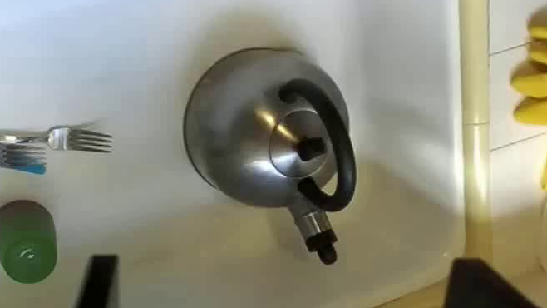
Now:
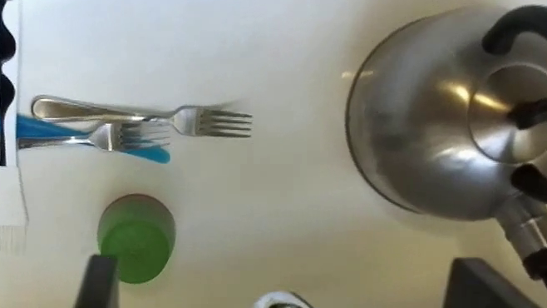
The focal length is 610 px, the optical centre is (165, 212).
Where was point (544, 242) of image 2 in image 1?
[318, 229]
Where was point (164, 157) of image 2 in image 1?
[42, 170]
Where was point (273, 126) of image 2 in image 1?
[129, 139]
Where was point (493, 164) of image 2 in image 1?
[285, 177]
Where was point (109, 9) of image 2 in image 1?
out of view
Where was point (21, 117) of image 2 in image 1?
out of view
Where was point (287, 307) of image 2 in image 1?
out of view
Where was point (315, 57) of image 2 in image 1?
[159, 83]
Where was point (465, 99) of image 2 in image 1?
[268, 130]
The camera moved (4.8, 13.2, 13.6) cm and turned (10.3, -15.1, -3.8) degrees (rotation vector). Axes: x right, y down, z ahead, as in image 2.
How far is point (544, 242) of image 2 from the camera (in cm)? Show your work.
Match in image 1: (318, 229)
Lens distortion: small
With the camera's turn undone = (318, 229) rotated by (-10.3, 15.1, 3.8) degrees = (507, 367)
Parallax in y = 367 - 242 = 125 px
Pixels from centre = 367 - 212 = 155 px
Depth = (focal length · move down - pixels from centre · move ahead) / parallax = (610 · 13.2 - 155 · 13.6) / 125 = (8052 - 2108) / 125 = 5944 / 125 = 47.6 cm
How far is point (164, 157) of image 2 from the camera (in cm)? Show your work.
Match in image 1: (42, 170)
Lens distortion: small
With the camera's turn undone = (42, 170) rotated by (-10.3, 15.1, 3.8) degrees = (204, 278)
Parallax in y = 278 - 157 = 121 px
Pixels from centre = 278 - 212 = 66 px
Depth = (focal length · move down - pixels from centre · move ahead) / parallax = (610 · 13.2 - 66 · 13.6) / 121 = (8052 - 897.6) / 121 = 7154.4 / 121 = 59.1 cm
